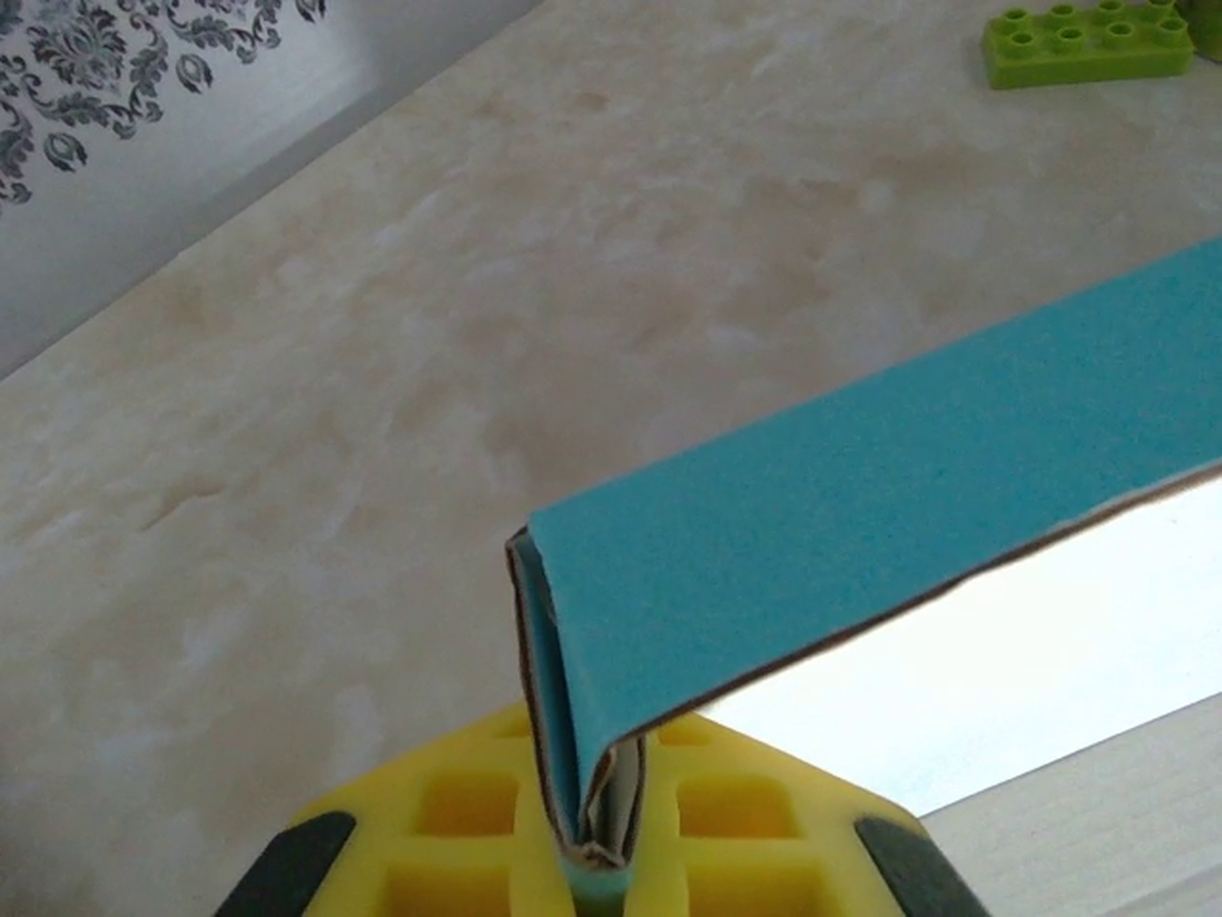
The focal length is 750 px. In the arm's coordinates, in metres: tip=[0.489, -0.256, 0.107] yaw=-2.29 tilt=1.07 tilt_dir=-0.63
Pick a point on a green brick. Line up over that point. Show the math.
Green brick: at (1089, 42)
Where the gripper would land: (604, 739)
Offset right in the image ≈ 0.169 m
Offset up in the image ≈ 0.260 m
Image right, in the arm's axes = (cos(yaw), sin(yaw)) = (cos(-2.29), sin(-2.29)) = (-0.659, -0.752)
Image up, in the arm's axes = (-sin(yaw), cos(yaw)) = (0.752, -0.659)
Move = offset right · image right + offset up · image up = 0.169 · (-0.659, -0.752) + 0.260 · (0.752, -0.659) = (0.084, -0.298) m
Target = tip + move = (0.489, -0.256) + (0.084, -0.298) = (0.573, -0.554) m
Length of the move = √(0.084² + (-0.298)²) = 0.310 m
Lined up to begin with (within 0.02 m)? 0.310 ≥ 0.02, so no
